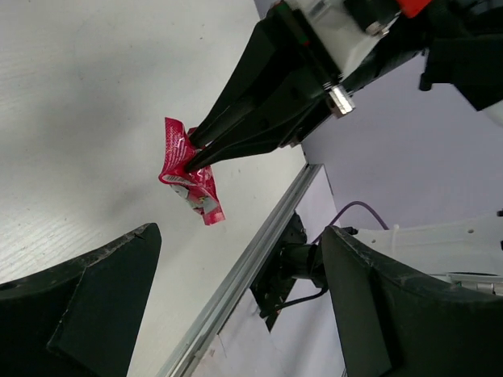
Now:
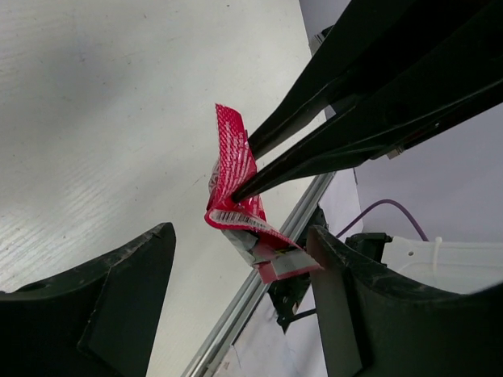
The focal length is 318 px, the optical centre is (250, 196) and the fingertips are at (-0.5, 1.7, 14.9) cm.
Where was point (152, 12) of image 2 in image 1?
[137, 43]
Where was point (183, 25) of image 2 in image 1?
[163, 53]
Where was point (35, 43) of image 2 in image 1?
[45, 65]
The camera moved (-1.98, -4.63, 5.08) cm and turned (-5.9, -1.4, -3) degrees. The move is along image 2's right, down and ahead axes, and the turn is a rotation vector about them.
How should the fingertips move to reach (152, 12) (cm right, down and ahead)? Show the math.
In image 1: (137, 43)
Lens distortion: small
With the camera's turn undone = (137, 43) rotated by (5.9, 1.4, 3) degrees = (149, -4)
Disparity in y = -4 − 12 = -16 px
Pixels from centre = -4 − 196 = -200 px
Depth = (focal length × move down − pixels from centre × move ahead) / disparity = (318 × (-4.63) − (-200) × 5.08) / (-16) = (-1472.34 − (-1016)) / (-16) = -456.34 / (-16) = 28.5 cm
Right of the camera ≈ -8.9 cm
Down from the camera ≈ -16.6 cm
From the fingertips = (right, down, depth) − fingertips = (-8.9, -16.6, 28.5) − (-0.5, 1.7, 14.9) = (-8.4, -18.3, 13.6) cm
Between the fingers? no
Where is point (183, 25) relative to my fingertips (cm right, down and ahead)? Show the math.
In image 1: (163, 53)
Lens distortion: small
With the camera's turn undone = (163, 53) rotated by (5.9, 1.4, 3) degrees = (176, 8)
Disparity in y = 8 − 25 = -17 px
Pixels from centre = 8 − 196 = -188 px
Depth = (focal length × move down − pixels from centre × move ahead) / disparity = (318 × (-4.63) − (-188) × 5.08) / (-17) = (-1472.34 − (-955.04)) / (-17) = -517.3 / (-17) = 30.4 cm
Right of the camera ≈ -6.5 cm
Down from the camera ≈ -16.5 cm
From the fingertips = (right, down, depth) − fingertips = (-6.5, -16.5, 30.4) − (-0.5, 1.7, 14.9) = (-6.0, -18.2, 15.5) cm
Between the fingers? no
